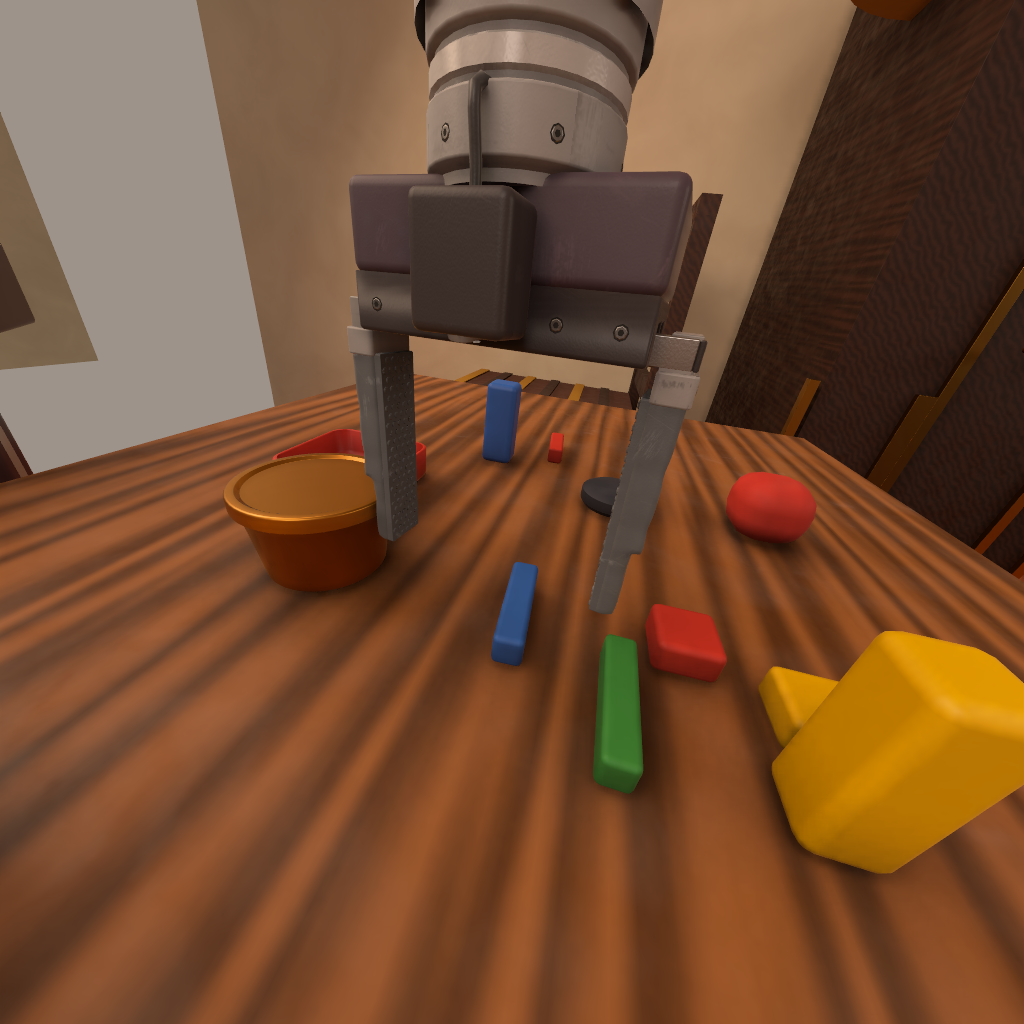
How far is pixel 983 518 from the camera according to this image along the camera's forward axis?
125.0 centimetres

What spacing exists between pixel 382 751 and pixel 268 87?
3.319m

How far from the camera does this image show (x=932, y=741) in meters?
0.100

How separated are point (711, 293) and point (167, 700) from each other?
2554 mm

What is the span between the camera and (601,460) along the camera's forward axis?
1.538 ft

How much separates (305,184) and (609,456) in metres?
2.877

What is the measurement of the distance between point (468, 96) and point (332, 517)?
16.3 cm

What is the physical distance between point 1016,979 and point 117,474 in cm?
54.2

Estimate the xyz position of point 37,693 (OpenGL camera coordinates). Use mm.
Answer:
(-193, -74, -154)

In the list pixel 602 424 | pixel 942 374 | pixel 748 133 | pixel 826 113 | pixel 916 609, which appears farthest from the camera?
pixel 748 133

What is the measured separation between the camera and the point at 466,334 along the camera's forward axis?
113mm

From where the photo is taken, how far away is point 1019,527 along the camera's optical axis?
123.8 centimetres

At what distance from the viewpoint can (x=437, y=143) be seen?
0.361ft

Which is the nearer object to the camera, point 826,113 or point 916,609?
point 916,609

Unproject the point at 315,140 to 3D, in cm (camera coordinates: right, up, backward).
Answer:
(-110.0, 207.9, -211.6)

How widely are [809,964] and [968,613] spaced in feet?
0.981

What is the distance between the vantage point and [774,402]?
1.475 metres

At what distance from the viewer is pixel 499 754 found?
15.3cm

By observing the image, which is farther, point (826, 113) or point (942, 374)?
point (826, 113)

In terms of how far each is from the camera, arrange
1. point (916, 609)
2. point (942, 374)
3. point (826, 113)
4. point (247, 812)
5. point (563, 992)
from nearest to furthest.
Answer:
point (563, 992)
point (247, 812)
point (916, 609)
point (942, 374)
point (826, 113)

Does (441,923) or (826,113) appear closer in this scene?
(441,923)

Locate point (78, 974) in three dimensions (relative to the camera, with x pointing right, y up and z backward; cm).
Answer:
(-11.0, -11.7, -9.6)

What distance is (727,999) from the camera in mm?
104
